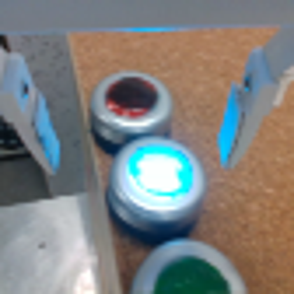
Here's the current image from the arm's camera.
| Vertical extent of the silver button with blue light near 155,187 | 4.4 cm |
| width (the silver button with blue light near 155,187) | 6.0 cm |
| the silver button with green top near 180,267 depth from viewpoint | 20.9 cm |
